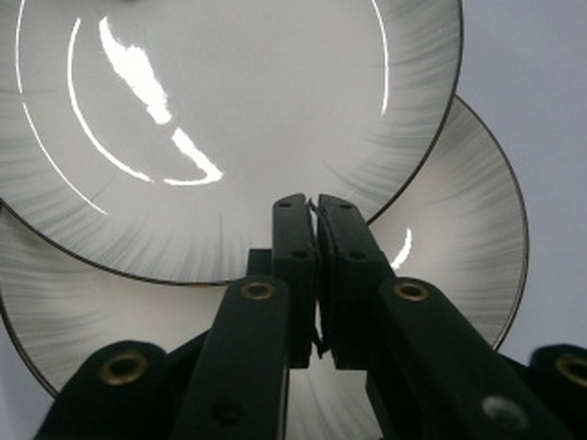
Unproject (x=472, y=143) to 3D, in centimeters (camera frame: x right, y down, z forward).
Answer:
(7.1, -3.0, 16.0)

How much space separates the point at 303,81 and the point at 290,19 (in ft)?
0.090

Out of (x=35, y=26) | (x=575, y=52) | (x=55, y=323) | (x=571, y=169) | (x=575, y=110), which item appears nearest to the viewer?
(x=55, y=323)

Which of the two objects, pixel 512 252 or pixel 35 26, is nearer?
pixel 512 252

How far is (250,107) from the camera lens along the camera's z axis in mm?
171

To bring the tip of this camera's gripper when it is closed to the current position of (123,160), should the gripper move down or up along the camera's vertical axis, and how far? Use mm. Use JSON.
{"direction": "up", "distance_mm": 31}

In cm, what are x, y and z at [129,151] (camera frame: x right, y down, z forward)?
(-6.8, -2.9, 16.3)

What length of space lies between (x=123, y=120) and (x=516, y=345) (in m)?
0.181

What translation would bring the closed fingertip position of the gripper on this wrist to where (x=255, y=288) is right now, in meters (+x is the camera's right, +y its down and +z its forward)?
(-0.012, 0.006, -0.041)

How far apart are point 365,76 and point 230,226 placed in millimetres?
83

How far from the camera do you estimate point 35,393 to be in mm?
132

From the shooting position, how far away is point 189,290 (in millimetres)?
151

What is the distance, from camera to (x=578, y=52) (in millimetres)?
268

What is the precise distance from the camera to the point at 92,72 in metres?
0.170

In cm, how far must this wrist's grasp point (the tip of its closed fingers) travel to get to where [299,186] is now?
5.7

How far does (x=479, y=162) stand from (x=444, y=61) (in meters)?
0.042

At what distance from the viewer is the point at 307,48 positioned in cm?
17.1

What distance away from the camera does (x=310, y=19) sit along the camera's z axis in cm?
17.1

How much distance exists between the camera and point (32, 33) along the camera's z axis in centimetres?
16.0

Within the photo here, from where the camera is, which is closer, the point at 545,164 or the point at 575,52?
the point at 545,164

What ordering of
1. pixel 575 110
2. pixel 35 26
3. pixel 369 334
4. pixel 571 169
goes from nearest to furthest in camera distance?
pixel 369 334
pixel 35 26
pixel 571 169
pixel 575 110

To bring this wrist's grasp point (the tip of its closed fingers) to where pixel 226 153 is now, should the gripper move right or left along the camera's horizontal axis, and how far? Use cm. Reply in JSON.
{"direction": "left", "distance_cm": 3.3}

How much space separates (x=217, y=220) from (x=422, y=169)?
8.9 cm

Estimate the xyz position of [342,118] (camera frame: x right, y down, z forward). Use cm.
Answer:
(2.0, -4.3, 16.8)

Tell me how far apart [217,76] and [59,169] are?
7.6 centimetres

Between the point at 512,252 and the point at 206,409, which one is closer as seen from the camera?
the point at 206,409

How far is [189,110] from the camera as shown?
0.553ft
